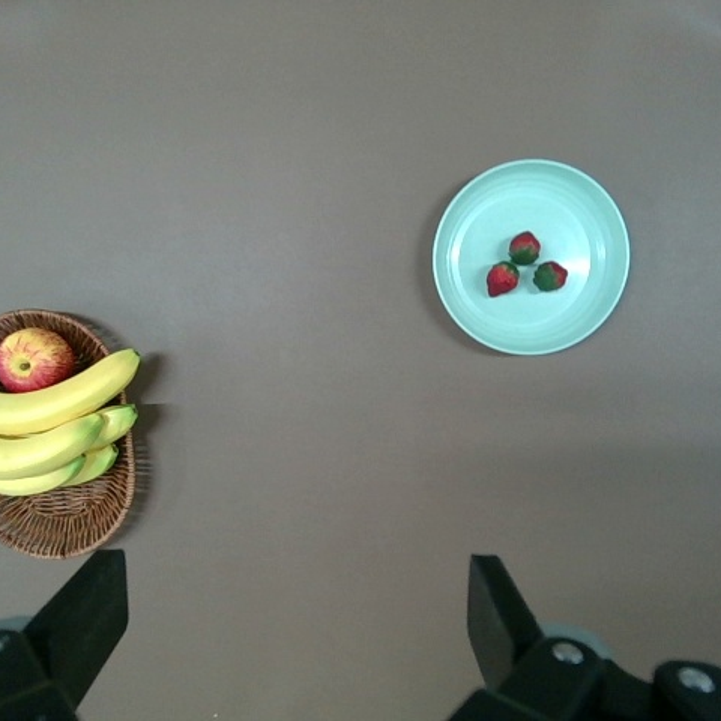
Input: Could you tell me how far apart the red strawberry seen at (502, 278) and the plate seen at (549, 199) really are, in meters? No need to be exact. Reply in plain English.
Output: Measured point to point, the red strawberry seen at (502, 278) and the plate seen at (549, 199) are 0.10 meters apart.
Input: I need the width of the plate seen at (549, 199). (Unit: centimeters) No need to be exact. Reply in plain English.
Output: To fit around the plate seen at (549, 199), the fingers should spread 20 centimeters.
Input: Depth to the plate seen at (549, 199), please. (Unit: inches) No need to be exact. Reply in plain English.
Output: From where the picture was taken, the plate seen at (549, 199) is about 24 inches away.
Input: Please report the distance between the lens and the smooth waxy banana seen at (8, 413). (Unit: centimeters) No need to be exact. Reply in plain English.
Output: Looking through the camera, the smooth waxy banana seen at (8, 413) is about 57 centimeters away.
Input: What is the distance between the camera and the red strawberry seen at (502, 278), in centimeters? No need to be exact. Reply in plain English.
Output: The depth of the red strawberry seen at (502, 278) is 59 centimeters.
